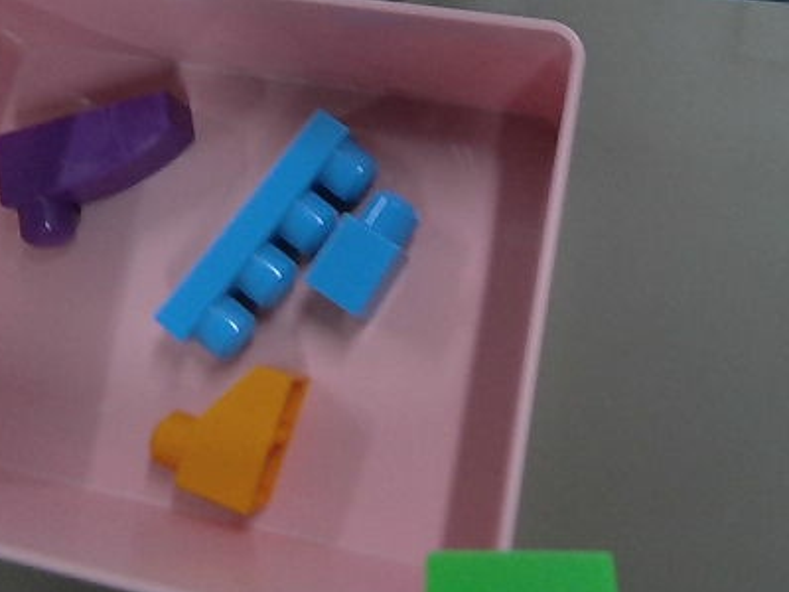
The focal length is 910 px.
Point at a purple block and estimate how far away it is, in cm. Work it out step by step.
Position in the image: (64, 162)
Edge pixels: (1, 197), (184, 147)
Apparent size = √((184 - 1)² + (197 - 147)²) = 190 px
Physical size ≈ 9.2 cm
Distance = focal length × physical size / apparent size = 910 × 9.2 / 190 = 44.1 cm
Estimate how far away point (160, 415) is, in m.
0.46
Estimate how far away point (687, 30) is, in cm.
46.2
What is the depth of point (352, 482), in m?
0.43
